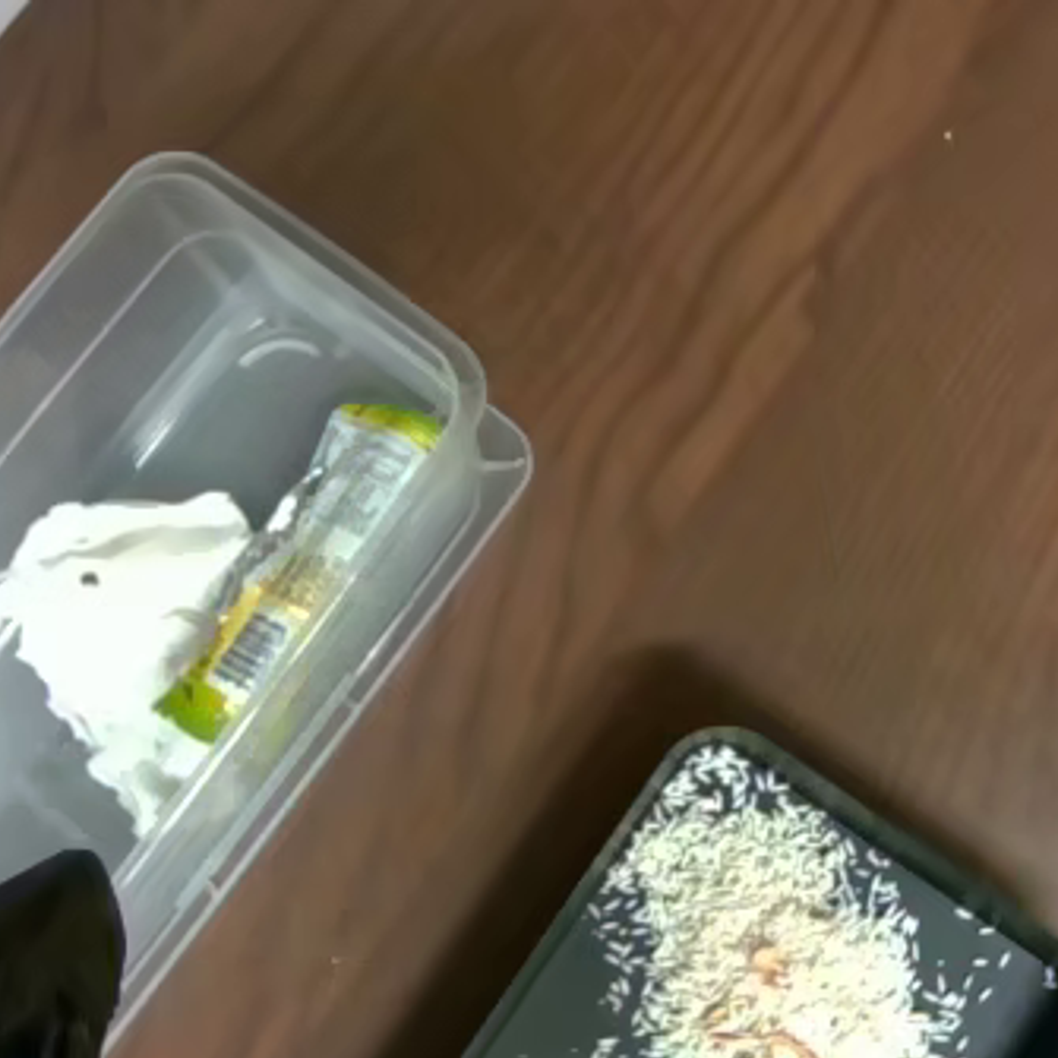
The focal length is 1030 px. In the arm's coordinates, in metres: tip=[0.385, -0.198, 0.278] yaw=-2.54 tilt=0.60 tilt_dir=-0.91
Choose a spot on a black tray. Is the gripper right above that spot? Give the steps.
Black tray: pixel (1050, 1027)
Spot straight below the gripper: (638, 791)
Offset right in the picture ≈ 0.146 m
Offset up in the picture ≈ -0.082 m
Picture right, in the arm's axes = (cos(yaw), sin(yaw)) = (cos(-2.54), sin(-2.54)) = (-0.824, -0.566)
Picture up, in the arm's axes = (-sin(yaw), cos(yaw)) = (0.566, -0.824)
Move = offset right · picture right + offset up · picture up = 0.146 · (-0.824, -0.566) + (-0.082) · (0.566, -0.824) = (-0.167, -0.015) m
Target = tip + move = (0.385, -0.198) + (-0.167, -0.015) = (0.218, -0.213) m
Length of the move = √((-0.167)² + (-0.015)²) = 0.168 m
Lined up (within 0.02 m)? 0.168 ≥ 0.02, so no
